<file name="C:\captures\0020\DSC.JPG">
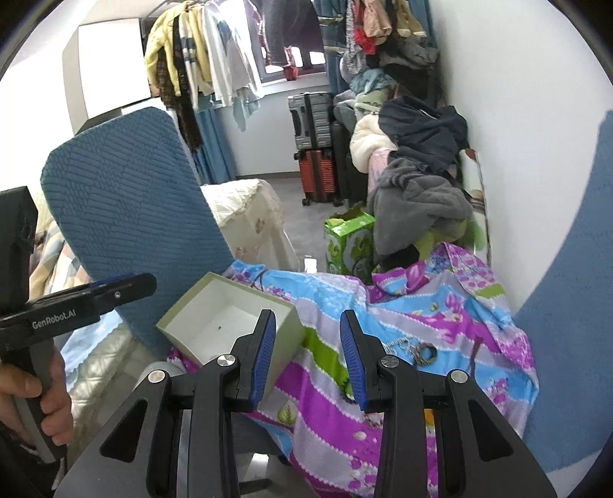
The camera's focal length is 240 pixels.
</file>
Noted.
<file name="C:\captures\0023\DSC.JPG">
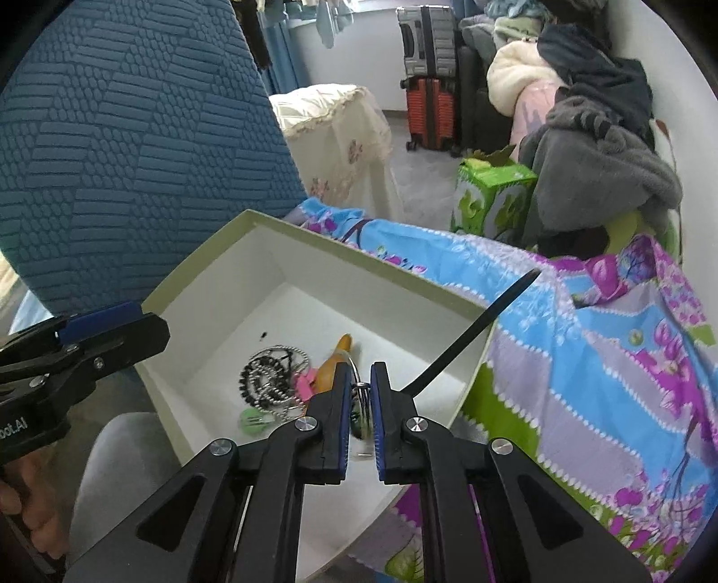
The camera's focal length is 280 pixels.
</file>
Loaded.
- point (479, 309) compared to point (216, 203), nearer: point (479, 309)
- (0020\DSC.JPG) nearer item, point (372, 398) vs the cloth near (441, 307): point (372, 398)
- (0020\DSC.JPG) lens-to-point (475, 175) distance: 68.0 centimetres
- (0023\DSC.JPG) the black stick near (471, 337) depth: 13.4 centimetres
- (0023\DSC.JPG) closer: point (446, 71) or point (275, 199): point (275, 199)
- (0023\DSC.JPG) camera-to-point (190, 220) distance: 24.7 centimetres
